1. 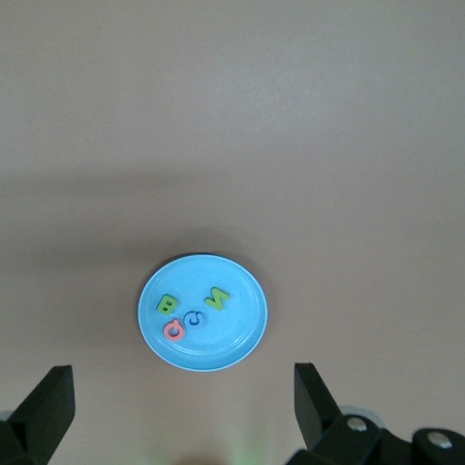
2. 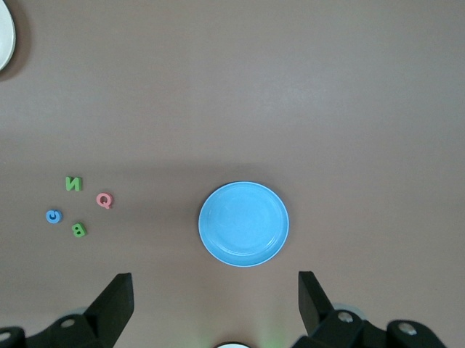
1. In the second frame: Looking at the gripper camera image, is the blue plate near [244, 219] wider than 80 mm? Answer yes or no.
yes
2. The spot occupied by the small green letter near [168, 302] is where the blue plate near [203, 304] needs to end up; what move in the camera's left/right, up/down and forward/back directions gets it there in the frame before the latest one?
left 53 mm / up 4 mm / back 5 mm
